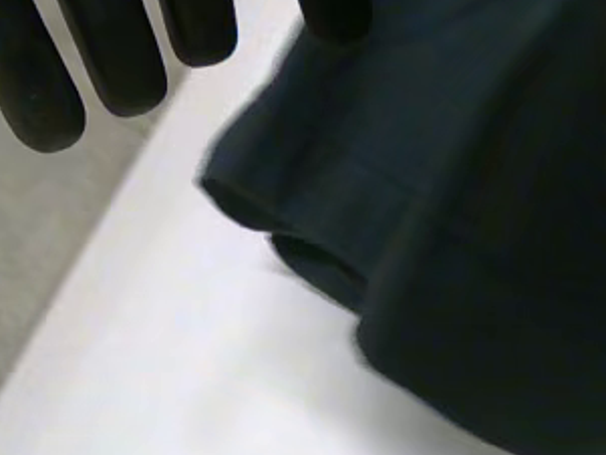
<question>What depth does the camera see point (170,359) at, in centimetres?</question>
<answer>It's roughly 39 centimetres from the lens.</answer>
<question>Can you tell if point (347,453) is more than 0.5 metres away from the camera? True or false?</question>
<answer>False.</answer>
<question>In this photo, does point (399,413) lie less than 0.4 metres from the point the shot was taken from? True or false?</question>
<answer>True.</answer>
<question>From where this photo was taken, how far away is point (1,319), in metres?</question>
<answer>Maybe 0.63 metres.</answer>
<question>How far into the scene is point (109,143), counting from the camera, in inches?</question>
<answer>26 inches, roughly.</answer>
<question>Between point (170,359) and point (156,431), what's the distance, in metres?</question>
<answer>About 0.04 metres, straight-line.</answer>
